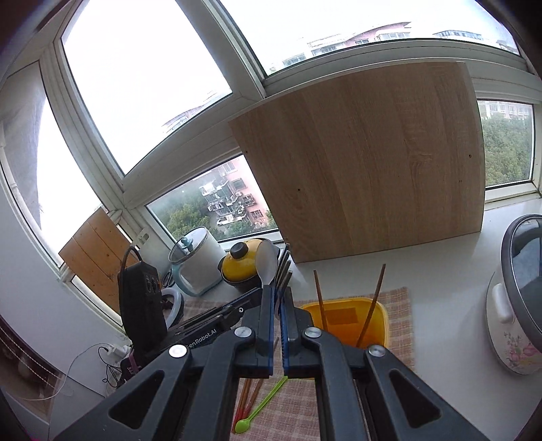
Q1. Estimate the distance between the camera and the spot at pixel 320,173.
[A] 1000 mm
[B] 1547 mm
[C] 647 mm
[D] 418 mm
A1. D

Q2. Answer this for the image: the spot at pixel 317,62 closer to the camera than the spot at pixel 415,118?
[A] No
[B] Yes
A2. A

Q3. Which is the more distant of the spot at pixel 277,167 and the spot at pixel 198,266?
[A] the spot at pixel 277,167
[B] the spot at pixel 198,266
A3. B

